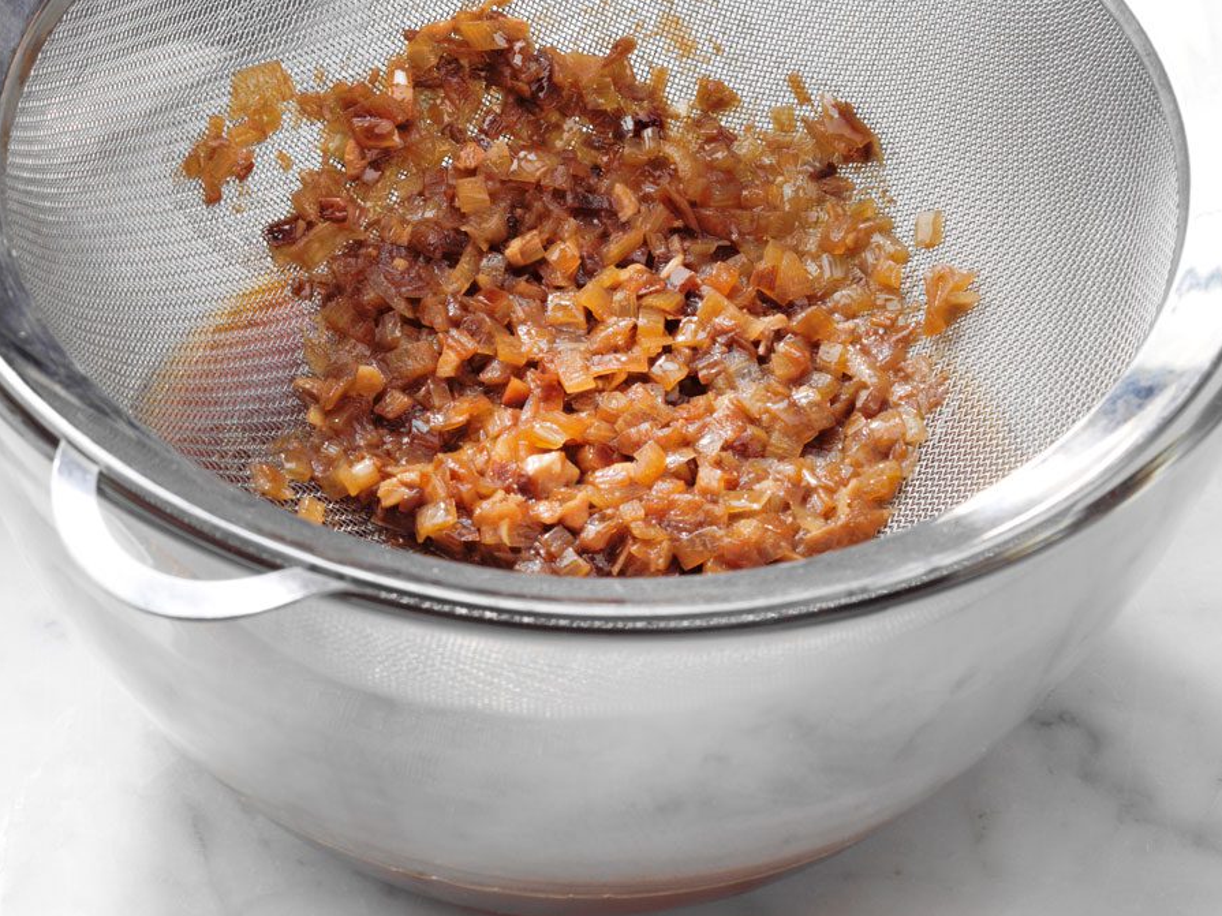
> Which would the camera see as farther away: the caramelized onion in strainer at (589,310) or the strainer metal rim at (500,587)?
the caramelized onion in strainer
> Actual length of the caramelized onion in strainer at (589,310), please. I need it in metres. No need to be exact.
0.11 m
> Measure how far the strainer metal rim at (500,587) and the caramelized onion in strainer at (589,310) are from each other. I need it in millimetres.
105 mm
